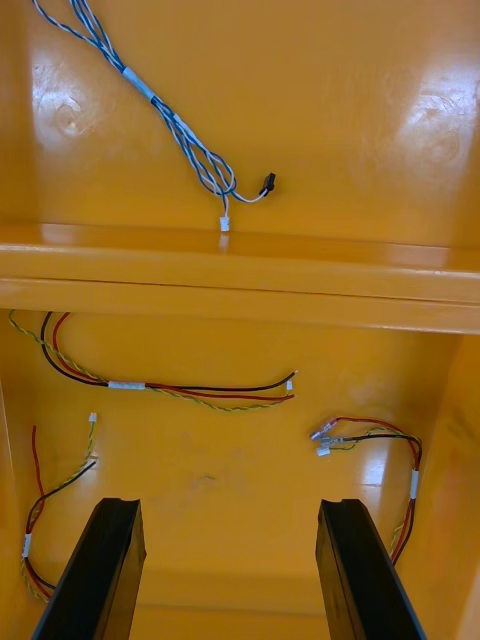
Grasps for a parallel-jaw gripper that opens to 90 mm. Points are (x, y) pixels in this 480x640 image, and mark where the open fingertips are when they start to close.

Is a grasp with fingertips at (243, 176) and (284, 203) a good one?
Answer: Yes

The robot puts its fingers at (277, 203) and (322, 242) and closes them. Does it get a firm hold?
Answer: No

